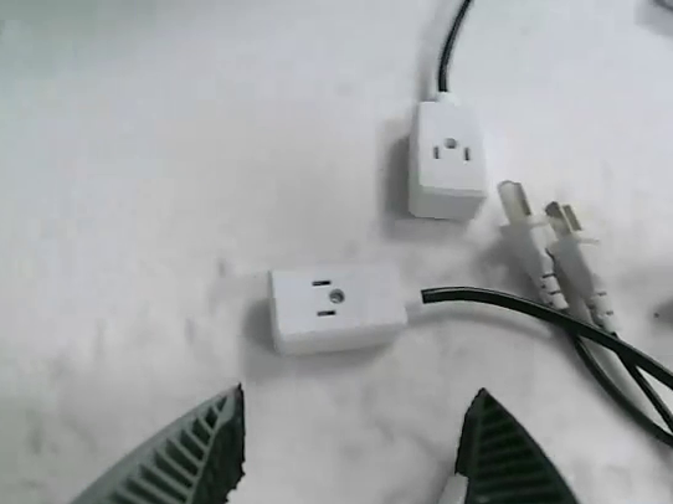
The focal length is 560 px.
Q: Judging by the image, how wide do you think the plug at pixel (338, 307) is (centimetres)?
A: About 3.1 cm
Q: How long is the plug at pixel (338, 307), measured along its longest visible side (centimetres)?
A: About 4.8 cm
